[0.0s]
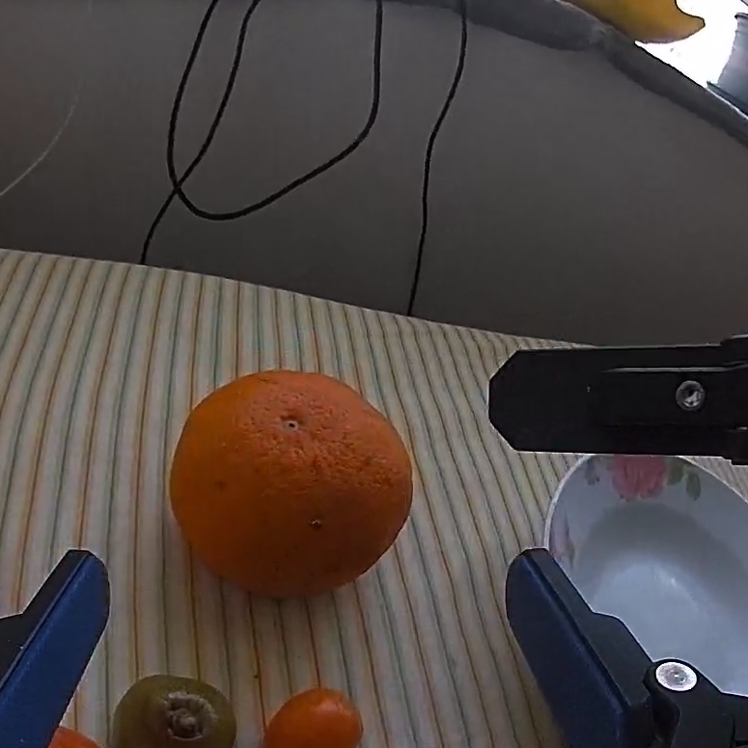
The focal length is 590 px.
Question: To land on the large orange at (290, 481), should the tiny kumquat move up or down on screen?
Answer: up

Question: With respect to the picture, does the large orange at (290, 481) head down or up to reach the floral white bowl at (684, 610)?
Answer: down

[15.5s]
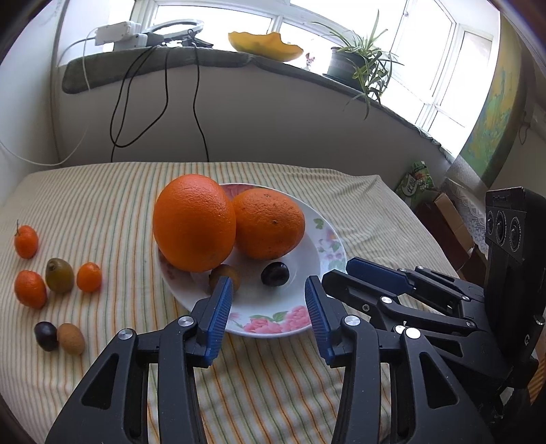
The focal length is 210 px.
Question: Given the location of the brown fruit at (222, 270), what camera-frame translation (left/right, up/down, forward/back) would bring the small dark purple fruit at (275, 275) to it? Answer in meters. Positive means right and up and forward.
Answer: [-0.043, +0.007, -0.018]

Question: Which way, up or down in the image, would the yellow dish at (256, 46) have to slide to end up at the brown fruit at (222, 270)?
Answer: down

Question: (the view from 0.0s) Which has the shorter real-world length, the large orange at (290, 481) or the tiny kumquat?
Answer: tiny kumquat

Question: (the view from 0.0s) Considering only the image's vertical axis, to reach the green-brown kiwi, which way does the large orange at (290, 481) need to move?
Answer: down

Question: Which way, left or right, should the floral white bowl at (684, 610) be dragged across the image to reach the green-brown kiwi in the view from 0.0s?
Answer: left

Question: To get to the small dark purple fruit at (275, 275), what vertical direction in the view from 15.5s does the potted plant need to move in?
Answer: down

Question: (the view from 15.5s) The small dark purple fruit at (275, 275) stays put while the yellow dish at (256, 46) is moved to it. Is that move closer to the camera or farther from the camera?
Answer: closer

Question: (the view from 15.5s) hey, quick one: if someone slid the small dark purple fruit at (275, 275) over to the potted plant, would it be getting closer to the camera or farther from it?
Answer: farther

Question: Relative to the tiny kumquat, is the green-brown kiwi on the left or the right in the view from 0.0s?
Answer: left

